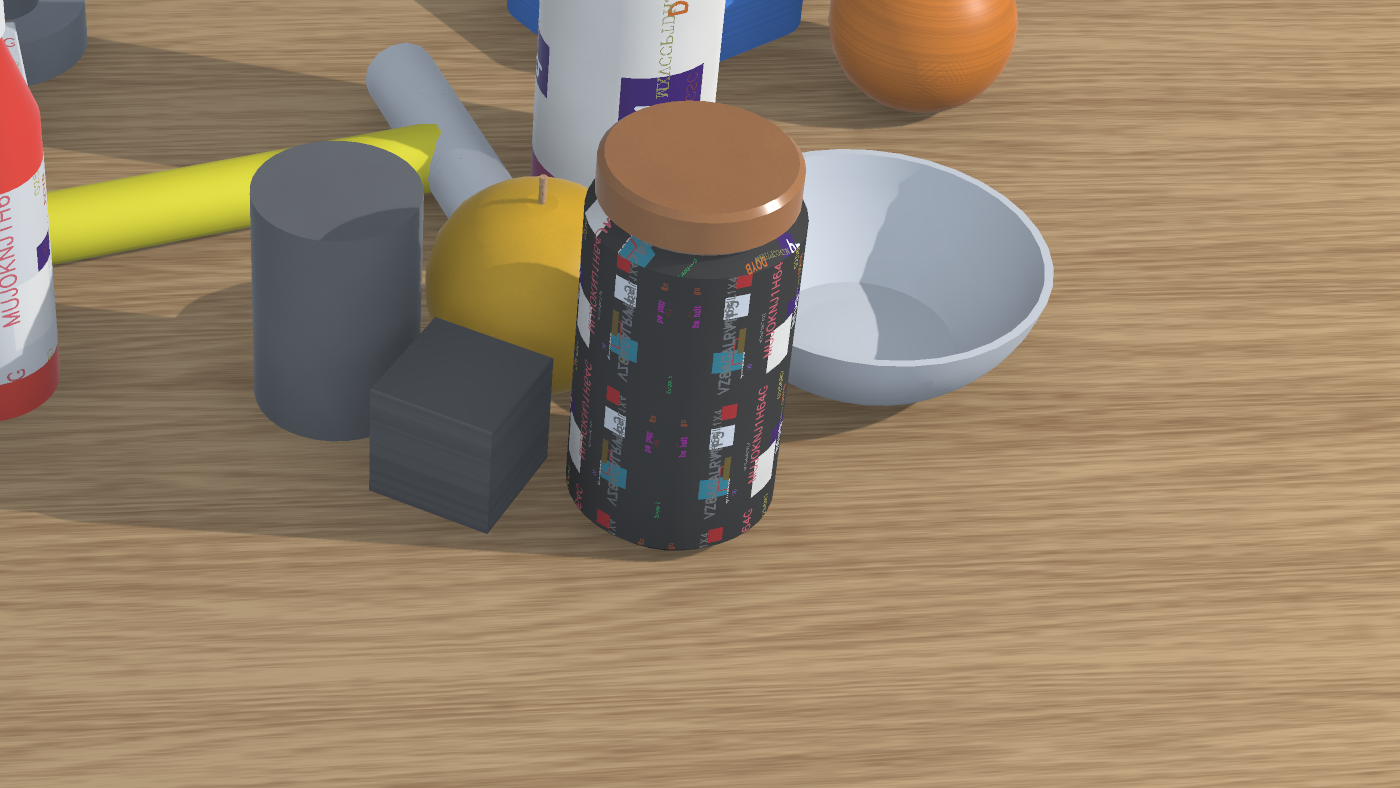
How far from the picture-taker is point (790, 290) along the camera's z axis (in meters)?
0.85

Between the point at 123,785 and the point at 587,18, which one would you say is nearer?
the point at 123,785

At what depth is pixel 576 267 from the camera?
35.99 inches

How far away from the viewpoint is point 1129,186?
1.08 meters

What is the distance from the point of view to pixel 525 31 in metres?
1.13

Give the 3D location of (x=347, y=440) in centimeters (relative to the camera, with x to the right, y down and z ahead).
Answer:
(-11.5, 1.5, 93.1)

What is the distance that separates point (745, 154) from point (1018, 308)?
168 millimetres

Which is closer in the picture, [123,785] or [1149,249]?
[123,785]

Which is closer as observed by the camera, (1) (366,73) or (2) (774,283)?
(2) (774,283)

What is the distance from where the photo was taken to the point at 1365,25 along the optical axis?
118.6 centimetres

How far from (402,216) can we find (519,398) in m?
0.07

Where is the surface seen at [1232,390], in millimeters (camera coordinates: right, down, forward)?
(184, -1, 990)

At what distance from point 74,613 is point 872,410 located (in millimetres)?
275

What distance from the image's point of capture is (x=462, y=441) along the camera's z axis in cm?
88.2

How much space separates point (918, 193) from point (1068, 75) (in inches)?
6.09

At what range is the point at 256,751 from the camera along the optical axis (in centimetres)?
82.3

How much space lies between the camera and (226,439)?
0.93 m
